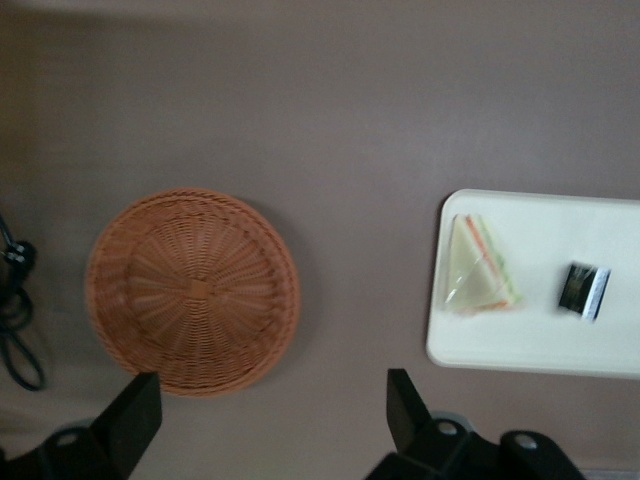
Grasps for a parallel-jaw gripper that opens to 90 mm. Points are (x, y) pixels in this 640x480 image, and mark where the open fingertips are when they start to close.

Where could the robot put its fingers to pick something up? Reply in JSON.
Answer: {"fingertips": [[580, 319], [591, 261]]}

